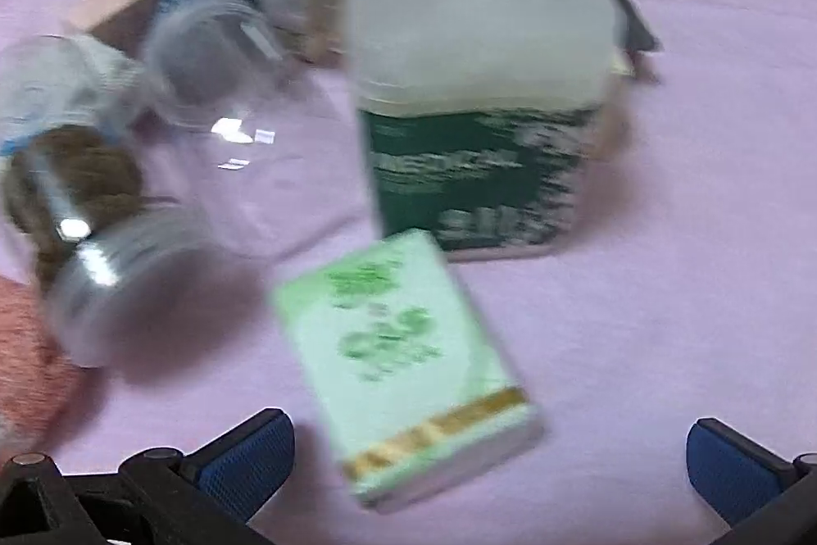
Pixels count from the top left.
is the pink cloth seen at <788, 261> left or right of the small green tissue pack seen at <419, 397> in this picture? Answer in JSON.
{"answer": "right"}
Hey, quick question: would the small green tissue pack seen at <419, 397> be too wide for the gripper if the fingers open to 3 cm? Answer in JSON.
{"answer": true}
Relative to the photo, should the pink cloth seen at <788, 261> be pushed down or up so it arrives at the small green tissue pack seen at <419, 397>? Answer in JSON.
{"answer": "down"}
